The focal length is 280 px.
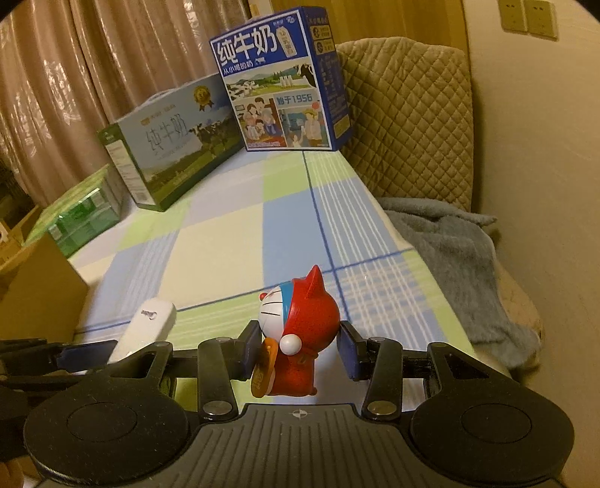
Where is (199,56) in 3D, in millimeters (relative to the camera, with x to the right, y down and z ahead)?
(-478, -963, 1015)

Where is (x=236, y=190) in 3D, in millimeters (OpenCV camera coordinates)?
(-111, -120, 471)

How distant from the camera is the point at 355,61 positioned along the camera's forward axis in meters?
0.479

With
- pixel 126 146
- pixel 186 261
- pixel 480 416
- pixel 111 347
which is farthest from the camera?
pixel 126 146

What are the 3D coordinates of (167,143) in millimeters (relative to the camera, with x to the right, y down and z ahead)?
(-251, -218, 457)

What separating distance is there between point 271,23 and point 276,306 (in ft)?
1.548

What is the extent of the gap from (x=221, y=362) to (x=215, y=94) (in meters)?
0.606

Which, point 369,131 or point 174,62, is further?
point 174,62

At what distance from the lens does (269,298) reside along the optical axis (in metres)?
0.133

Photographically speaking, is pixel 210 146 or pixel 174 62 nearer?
pixel 210 146

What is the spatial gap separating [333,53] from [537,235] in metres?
0.639

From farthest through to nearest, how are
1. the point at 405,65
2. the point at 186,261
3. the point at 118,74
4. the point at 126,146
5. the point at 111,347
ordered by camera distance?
the point at 118,74 → the point at 405,65 → the point at 126,146 → the point at 186,261 → the point at 111,347

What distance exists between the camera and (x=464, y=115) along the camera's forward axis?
0.545 meters

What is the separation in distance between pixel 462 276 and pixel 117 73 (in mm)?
1659

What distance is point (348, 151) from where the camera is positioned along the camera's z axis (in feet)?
1.896

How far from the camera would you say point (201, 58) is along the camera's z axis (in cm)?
101.9

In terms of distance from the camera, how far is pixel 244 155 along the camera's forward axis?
585mm

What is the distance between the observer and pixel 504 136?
0.529 m

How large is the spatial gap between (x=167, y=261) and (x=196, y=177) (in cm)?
24.2

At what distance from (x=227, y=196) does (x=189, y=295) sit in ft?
0.705

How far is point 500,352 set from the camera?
0.426 metres

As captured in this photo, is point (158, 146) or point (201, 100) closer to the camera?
point (158, 146)

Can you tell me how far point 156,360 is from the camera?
75 mm
